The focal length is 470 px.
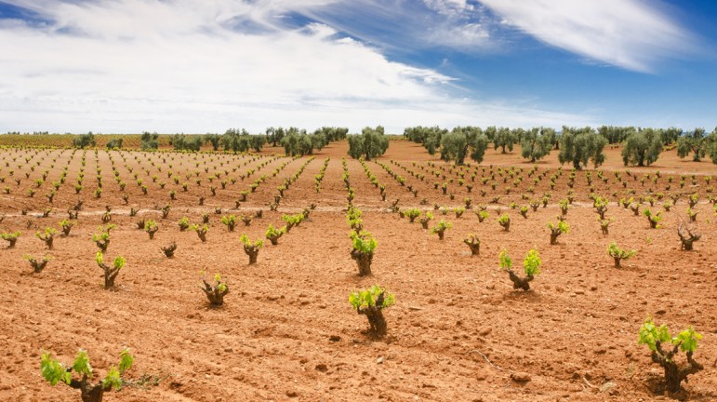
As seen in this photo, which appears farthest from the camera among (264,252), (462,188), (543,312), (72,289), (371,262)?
(462,188)

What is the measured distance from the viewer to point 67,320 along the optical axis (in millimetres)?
10438

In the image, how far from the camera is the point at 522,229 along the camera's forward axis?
24.4m

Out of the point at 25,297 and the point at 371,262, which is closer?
the point at 25,297

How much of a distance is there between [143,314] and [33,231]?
69.6ft

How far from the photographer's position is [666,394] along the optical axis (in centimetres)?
711

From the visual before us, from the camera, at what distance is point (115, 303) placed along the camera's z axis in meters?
11.9

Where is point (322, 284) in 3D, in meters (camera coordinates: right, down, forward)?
(-1.08, 2.47, 13.88)

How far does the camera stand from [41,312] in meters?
11.0

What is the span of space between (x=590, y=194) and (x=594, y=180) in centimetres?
1465

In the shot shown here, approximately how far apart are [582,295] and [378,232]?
14135 mm

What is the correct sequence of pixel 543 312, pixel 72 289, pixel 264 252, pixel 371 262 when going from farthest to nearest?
1. pixel 264 252
2. pixel 371 262
3. pixel 72 289
4. pixel 543 312

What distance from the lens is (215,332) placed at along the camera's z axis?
10008 millimetres

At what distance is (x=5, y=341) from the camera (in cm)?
912

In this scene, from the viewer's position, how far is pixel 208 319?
10.8 metres

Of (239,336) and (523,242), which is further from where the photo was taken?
(523,242)

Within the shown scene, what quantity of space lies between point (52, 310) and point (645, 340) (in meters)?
12.4

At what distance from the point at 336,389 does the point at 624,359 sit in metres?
5.09

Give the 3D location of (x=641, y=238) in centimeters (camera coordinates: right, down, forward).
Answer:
(1191, 159, 1969)

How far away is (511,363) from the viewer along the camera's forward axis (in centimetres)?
834

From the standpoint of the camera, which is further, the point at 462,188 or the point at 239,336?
the point at 462,188

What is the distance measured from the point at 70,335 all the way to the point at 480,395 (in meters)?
8.08

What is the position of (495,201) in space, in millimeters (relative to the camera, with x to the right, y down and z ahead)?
(12602, 43, 43094)
